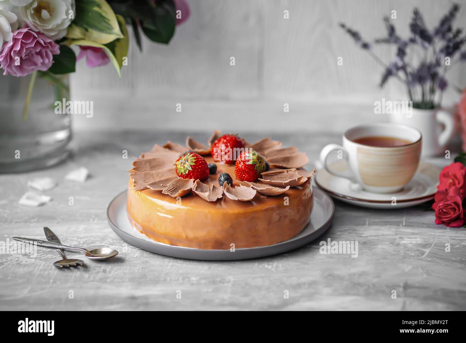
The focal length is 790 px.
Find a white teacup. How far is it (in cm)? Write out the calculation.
Position in the image: (377, 158)
Edges: (320, 159), (419, 155)
Span in pixels = sqrt((419 - 320)^2 + (159 - 155)^2) = 99 px
Physical span ≈ 11.2 cm
Distance = focal length * physical span / span in pixels = 790 * 11.2 / 99 = 89.4 cm
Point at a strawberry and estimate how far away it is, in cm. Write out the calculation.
Position in the image: (227, 148)
Edges: (212, 156), (242, 139)
Span in pixels = sqrt((242 - 212)^2 + (156 - 139)^2) = 34 px
Physical span ≈ 3.7 cm
Distance = focal length * physical span / span in pixels = 790 * 3.7 / 34 = 86.0 cm
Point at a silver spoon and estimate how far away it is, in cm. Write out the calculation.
Position in the image: (88, 253)
Edges: (13, 238), (115, 255)
Span in pixels = sqrt((115 - 13)^2 + (255 - 238)^2) = 103 px
Physical span ≈ 10.3 cm
Distance = focal length * physical span / span in pixels = 790 * 10.3 / 103 = 79.0 cm
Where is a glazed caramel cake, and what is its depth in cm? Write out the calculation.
Position in the image: (217, 201)
Edges: (128, 195), (311, 195)
Span in pixels = 311 - 128 = 183 px
Physical span ≈ 18.1 cm
Distance = focal length * physical span / span in pixels = 790 * 18.1 / 183 = 78.1 cm
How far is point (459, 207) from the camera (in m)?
0.845
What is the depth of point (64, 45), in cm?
92.1
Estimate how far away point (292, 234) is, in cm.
79.4
